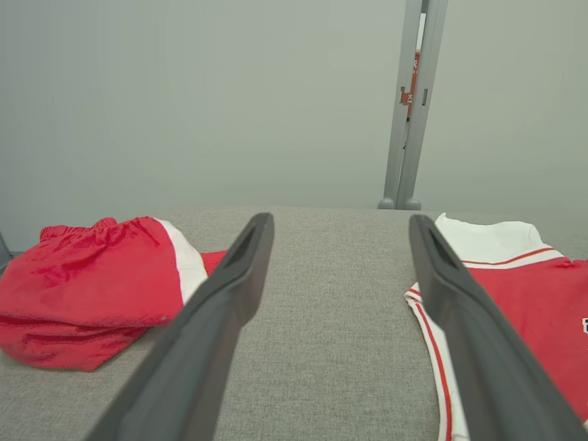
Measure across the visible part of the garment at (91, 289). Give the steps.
True size ≈ 16.3 cm
Endpoints: (21, 361), (160, 220)
Size in pixels = √((160 − 21)² + (361 − 220)²) = 198 px
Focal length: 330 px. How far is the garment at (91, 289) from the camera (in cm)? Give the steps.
Distance from the camera = focal length × true size ÷ size in pixels = 330 × 16.3 ÷ 198 = 27.2 cm
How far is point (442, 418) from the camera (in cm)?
20.9
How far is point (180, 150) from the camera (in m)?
0.725
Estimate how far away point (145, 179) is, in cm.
75.1
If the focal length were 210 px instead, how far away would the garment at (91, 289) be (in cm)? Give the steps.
Distance from the camera = focal length × true size ÷ size in pixels = 210 × 16.3 ÷ 198 = 17.3 cm
